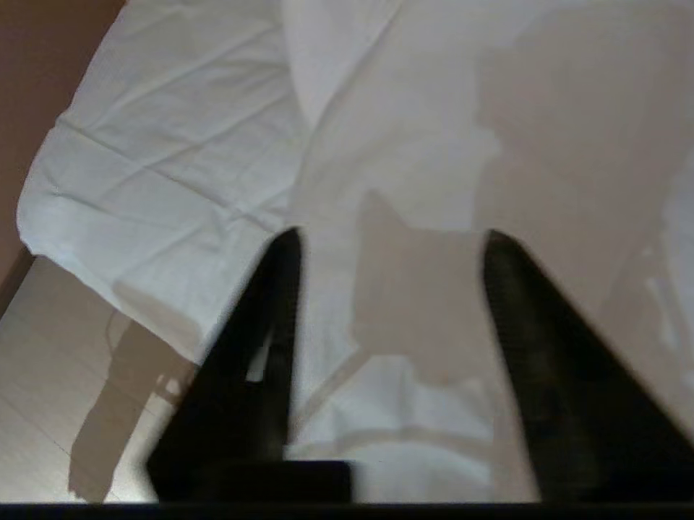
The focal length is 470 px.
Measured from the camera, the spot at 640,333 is 28.4 centimeters away.
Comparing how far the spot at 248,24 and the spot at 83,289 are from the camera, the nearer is the spot at 248,24.
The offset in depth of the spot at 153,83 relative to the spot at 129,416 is -72.7 centimeters.
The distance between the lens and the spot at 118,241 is 49.8 centimeters.
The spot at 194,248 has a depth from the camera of 45.6 centimeters.
